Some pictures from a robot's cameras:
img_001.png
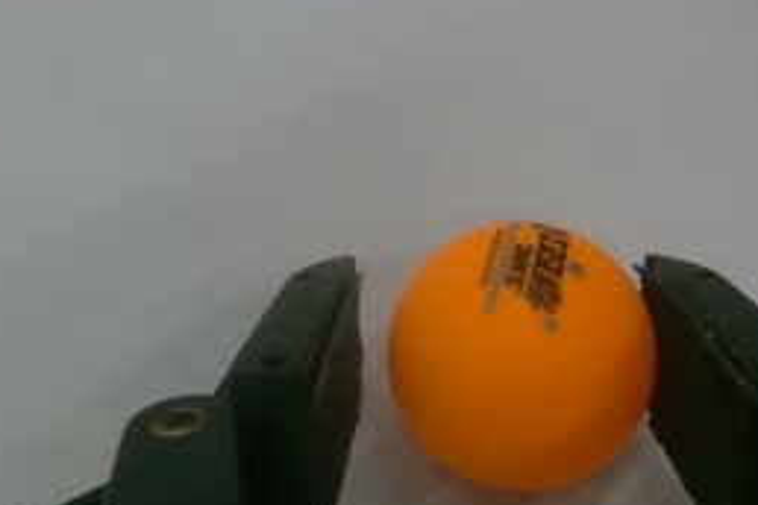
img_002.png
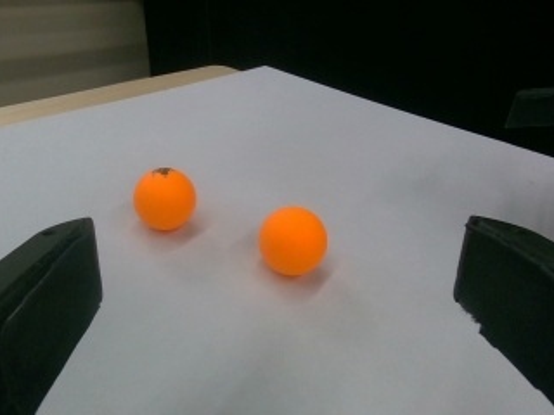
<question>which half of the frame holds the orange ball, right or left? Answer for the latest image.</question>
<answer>left</answer>
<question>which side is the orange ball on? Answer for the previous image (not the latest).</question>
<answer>right</answer>
